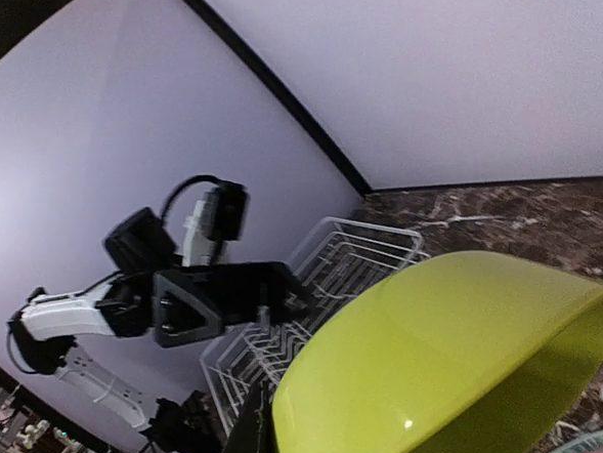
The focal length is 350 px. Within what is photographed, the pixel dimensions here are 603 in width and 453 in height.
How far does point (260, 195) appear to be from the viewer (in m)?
0.873

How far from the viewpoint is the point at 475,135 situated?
23.09 inches

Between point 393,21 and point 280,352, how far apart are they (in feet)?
2.190

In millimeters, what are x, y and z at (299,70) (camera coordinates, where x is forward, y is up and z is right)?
(782, 372, -2)

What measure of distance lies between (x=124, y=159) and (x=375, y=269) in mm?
598

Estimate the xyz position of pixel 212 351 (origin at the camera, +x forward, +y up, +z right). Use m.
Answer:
(0.822, -0.312, -0.220)

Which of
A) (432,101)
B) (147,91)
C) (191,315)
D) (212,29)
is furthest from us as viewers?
(212,29)

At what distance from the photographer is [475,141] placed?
595 mm

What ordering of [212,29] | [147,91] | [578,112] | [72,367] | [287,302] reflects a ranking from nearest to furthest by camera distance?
[287,302], [578,112], [72,367], [147,91], [212,29]

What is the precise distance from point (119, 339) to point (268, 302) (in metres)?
0.562

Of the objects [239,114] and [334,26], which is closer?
[334,26]

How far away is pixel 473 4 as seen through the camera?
39.0 centimetres

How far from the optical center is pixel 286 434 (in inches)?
2.54

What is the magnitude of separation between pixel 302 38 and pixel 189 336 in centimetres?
65.8

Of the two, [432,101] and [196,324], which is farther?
[432,101]

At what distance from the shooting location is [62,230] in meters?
0.651

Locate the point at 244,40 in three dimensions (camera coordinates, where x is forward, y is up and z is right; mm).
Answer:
(811, 479, -144)

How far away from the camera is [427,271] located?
3.03 inches

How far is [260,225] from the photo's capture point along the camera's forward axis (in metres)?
0.875

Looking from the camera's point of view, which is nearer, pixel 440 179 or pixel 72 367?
pixel 72 367

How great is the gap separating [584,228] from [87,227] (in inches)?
36.45

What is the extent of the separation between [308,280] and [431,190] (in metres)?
0.366

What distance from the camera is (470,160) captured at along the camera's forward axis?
640 mm
